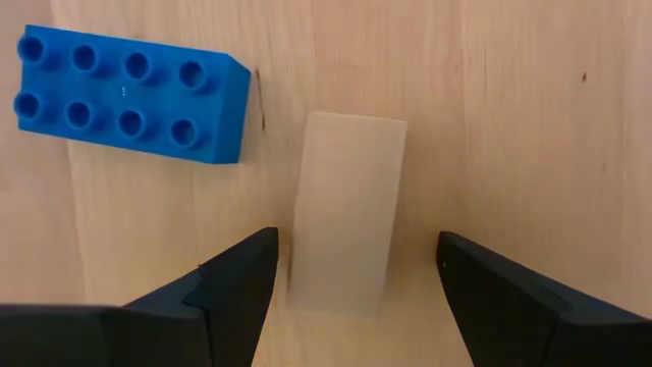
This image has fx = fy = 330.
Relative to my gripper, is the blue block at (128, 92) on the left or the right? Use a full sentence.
In the photo, the blue block at (128, 92) is found to the left of the gripper.
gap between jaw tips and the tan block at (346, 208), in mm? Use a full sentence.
Measured at the fingertips, my distance to the tan block at (346, 208) is 19 millimeters.
